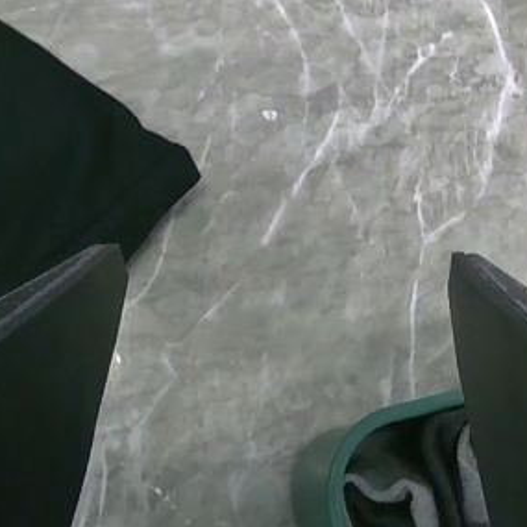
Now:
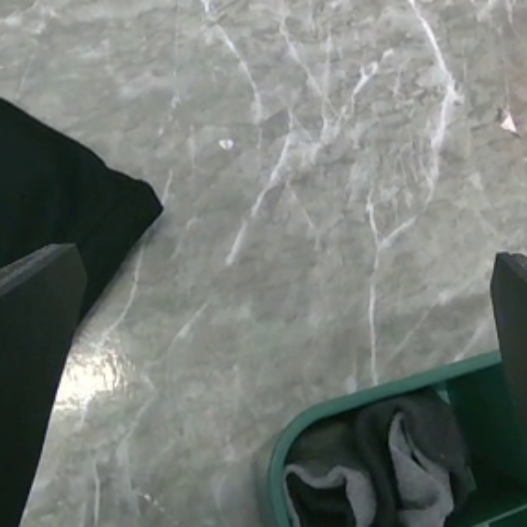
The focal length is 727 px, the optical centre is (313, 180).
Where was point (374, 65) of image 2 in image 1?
[431, 47]
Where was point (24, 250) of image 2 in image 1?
[47, 208]
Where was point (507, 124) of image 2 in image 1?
out of view
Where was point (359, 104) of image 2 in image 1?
[413, 86]
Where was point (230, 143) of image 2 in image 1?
[274, 114]
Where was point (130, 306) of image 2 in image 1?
[154, 279]
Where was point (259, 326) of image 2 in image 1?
[292, 314]
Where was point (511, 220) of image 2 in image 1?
out of view
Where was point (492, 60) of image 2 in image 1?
out of view
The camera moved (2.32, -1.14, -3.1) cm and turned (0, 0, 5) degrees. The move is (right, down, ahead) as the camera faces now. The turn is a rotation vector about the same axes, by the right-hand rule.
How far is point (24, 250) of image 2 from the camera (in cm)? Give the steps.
Match in image 1: (47, 208)
Lens distortion: small
Corrected for the turn = (47, 208) rotated by (0, 0, -5) degrees = (50, 231)
Disparity in x = 50 − 24 = 26 px
Pixels from centre = 50 − 313 = -263 px
Depth = (focal length × move right − pixels from centre × move ahead) ÷ disparity = (727 × 2.32 − (-263) × (-3.1)) ÷ 26 = (1686.64 − 815.3) ÷ 26 = 871.34 ÷ 26 = 33.5 cm
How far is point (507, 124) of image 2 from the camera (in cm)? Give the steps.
Match in image 1: out of view, so can't triangulate
Depth ≈ 45.0 cm
